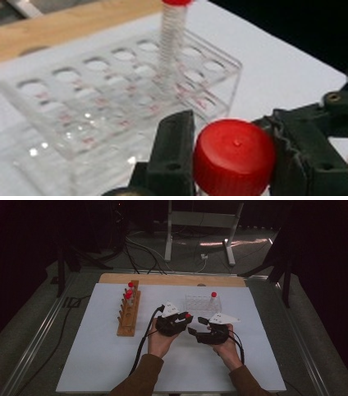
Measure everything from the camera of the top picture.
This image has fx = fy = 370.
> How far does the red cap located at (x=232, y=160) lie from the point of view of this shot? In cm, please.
Its depth is about 8.0 centimetres.
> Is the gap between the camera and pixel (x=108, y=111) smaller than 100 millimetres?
No.
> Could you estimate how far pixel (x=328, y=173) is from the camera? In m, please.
That's 0.064 metres.
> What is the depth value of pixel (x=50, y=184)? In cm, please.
The camera is 26.2 centimetres from pixel (x=50, y=184).
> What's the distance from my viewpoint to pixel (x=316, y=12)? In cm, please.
I'd estimate 101.4 centimetres.
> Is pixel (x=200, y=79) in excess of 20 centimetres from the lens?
Yes.
